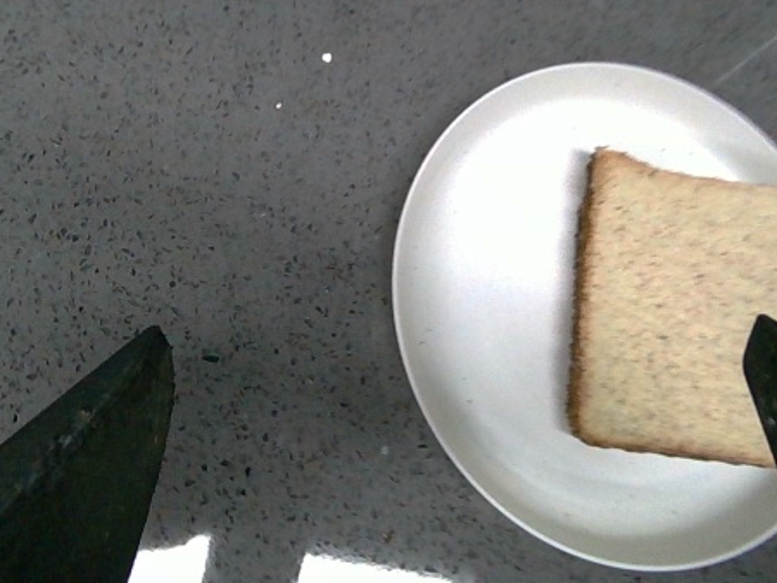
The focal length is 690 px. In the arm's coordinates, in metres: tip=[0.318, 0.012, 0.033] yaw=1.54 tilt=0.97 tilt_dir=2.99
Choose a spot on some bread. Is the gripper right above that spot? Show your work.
Bread: pixel (684, 257)
Going straight down, the gripper lands at: (333, 451)
Offset right in the image ≈ 0.127 m
Offset up in the image ≈ 0.071 m
Image right, in the arm's axes = (cos(yaw), sin(yaw)) = (cos(1.54), sin(1.54)) = (0.031, 1.000)
Image up, in the arm's axes = (-sin(yaw), cos(yaw)) = (-1.000, 0.031)
Move = offset right × image right + offset up × image up = 0.127 × (0.031, 1.000) + 0.071 × (-1.000, 0.031) = (-0.067, 0.129) m
Target = tip + move = (0.318, 0.012) + (-0.067, 0.129) = (0.251, 0.141) m
Distance to move = √((-0.067)² + 0.129²) = 0.145 m
Lined up (within 0.02 m)? 0.145 ≥ 0.02, so no
